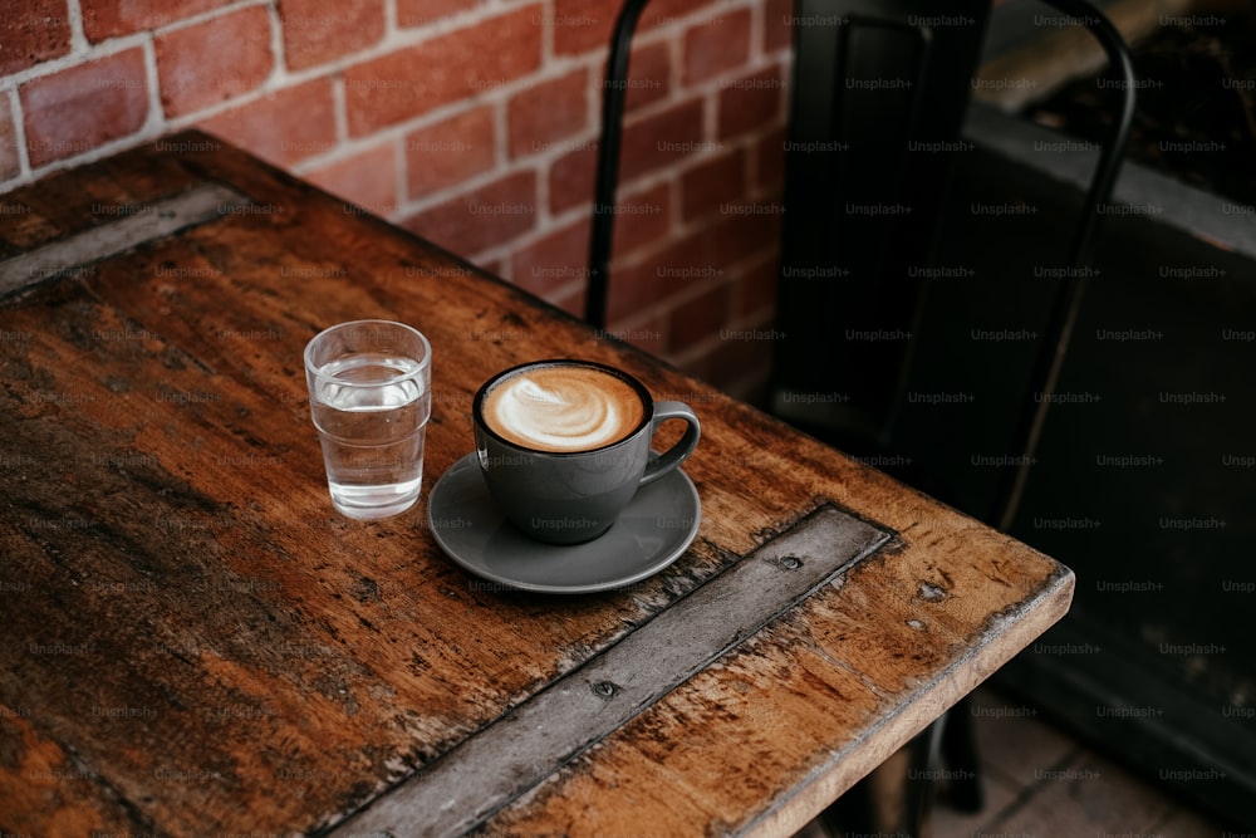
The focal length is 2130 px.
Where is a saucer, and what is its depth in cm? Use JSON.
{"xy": [553, 562], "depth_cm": 109.2}
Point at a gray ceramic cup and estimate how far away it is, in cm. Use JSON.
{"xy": [577, 474], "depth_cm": 107.0}
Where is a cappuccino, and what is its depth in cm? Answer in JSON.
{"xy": [563, 407], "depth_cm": 111.3}
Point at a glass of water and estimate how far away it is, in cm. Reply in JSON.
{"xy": [371, 413], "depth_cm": 112.2}
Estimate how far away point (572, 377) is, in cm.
113.7
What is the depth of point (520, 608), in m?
1.07
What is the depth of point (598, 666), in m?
1.04
